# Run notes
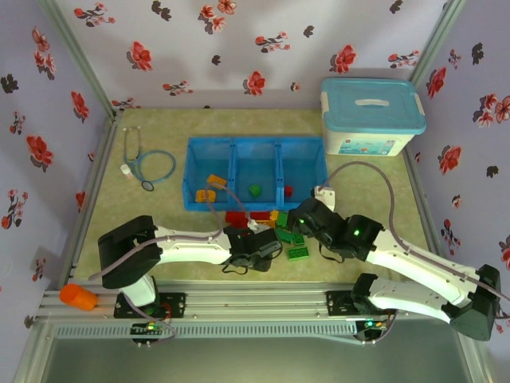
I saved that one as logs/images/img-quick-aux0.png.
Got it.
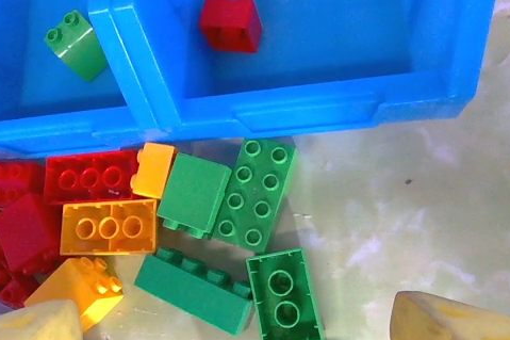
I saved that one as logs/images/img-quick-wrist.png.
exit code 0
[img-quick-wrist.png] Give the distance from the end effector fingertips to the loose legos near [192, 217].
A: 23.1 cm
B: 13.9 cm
B
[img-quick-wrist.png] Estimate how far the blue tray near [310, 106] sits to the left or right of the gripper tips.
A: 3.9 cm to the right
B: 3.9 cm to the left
A
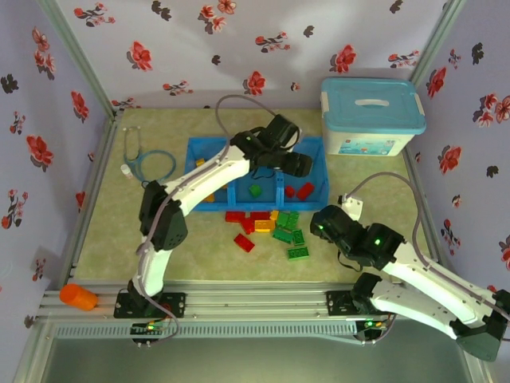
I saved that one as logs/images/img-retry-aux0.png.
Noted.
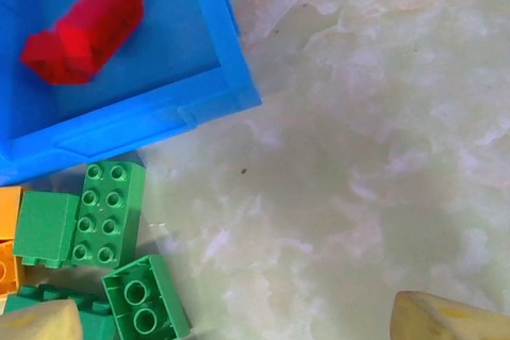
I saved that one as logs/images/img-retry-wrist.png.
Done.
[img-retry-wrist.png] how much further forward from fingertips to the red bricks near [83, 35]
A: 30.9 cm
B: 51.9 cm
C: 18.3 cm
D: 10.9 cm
C
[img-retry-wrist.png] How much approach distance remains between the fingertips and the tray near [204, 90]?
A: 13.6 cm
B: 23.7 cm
A
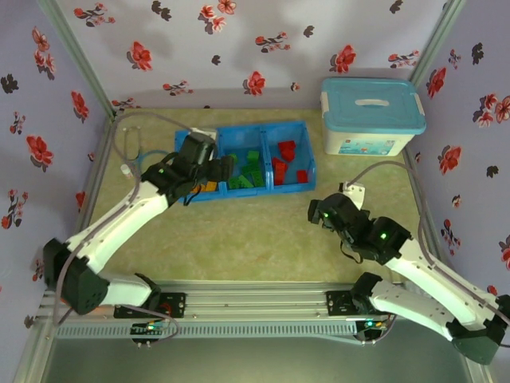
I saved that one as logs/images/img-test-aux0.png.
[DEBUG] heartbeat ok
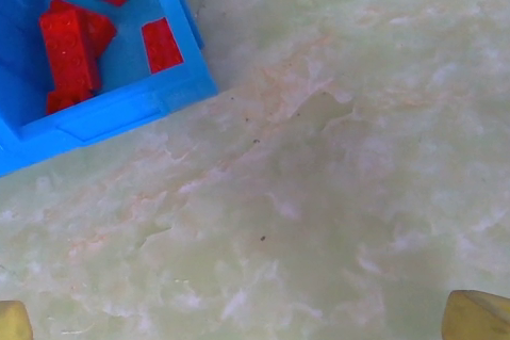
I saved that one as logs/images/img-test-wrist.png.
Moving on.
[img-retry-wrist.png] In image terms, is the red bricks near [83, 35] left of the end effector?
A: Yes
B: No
A
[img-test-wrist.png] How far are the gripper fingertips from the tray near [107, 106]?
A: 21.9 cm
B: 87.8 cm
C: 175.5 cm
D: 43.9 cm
A
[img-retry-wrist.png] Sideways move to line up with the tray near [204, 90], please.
1.3 cm to the left
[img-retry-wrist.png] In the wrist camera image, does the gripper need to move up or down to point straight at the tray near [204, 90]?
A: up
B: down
A
